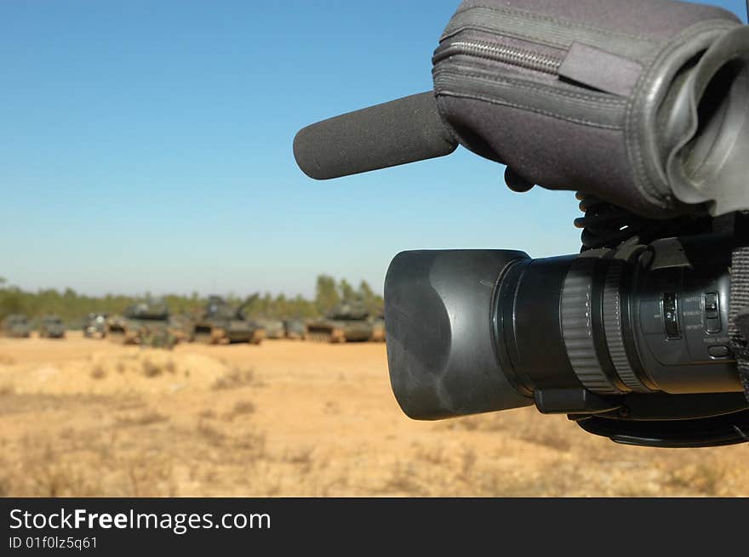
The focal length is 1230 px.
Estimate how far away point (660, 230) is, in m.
0.689
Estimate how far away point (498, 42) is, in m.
0.544
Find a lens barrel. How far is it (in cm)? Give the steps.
Position in the image: (558, 327)
Edge pixels: (387, 338), (727, 317)
Size in the image = sqrt((727 - 387)^2 + (338 - 317)^2) = 341 px
Real size ≈ 19.3 cm
Distance from the camera = focal length * real size / size in the image = 1230 * 19.3 / 341 = 69.6 cm
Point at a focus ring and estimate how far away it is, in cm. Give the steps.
Position in the image: (583, 326)
Edge pixels: (574, 260), (591, 391)
Size in the image = sqrt((591 - 574)^2 + (391 - 260)^2) = 132 px
Real size ≈ 7.4 cm
Distance from the camera = focal length * real size / size in the image = 1230 * 7.4 / 132 = 69.0 cm
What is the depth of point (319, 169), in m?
0.658
